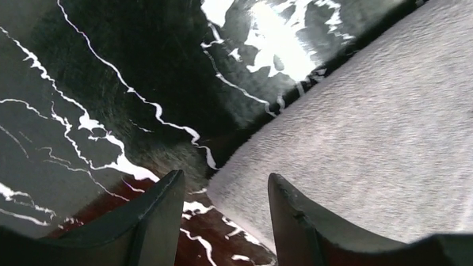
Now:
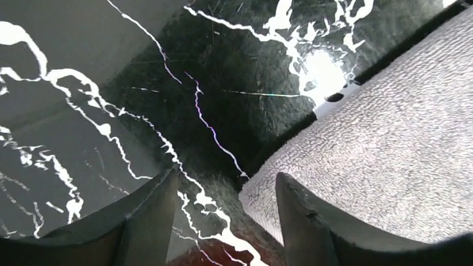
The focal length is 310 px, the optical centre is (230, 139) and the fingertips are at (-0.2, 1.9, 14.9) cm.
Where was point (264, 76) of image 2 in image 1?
out of view
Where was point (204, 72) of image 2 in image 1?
out of view
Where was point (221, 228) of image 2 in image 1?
[115, 155]
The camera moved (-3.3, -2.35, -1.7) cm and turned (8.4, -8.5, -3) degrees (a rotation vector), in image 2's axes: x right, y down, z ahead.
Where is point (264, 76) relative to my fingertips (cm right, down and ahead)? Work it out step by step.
Same point in image 1: out of view, so can't triangulate
Depth by eye ≈ 16.0 cm
Right of the camera = (x − centre x) × depth ÷ focal length = (264 − 230) × 16.0 ÷ 310 = 1.8 cm
Down from the camera = (y − centre y) × depth ÷ focal length = (76 − 139) × 16.0 ÷ 310 = -3.3 cm
Offset = (right, down, depth) − fingertips = (1.8, -3.3, 16.0) − (-0.2, 1.9, 14.9) = (2.0, -5.2, 1.1) cm
Between the fingers? no
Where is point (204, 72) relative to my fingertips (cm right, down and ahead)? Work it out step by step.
Same point in image 1: out of view, so can't triangulate
Depth by eye ≈ 16.1 cm
Right of the camera = (x − centre x) × depth ÷ focal length = (204 − 230) × 16.1 ÷ 310 = -1.4 cm
Down from the camera = (y − centre y) × depth ÷ focal length = (72 − 139) × 16.1 ÷ 310 = -3.5 cm
Offset = (right, down, depth) − fingertips = (-1.4, -3.5, 16.1) − (-0.2, 1.9, 14.9) = (-1.2, -5.4, 1.2) cm
Between the fingers? no
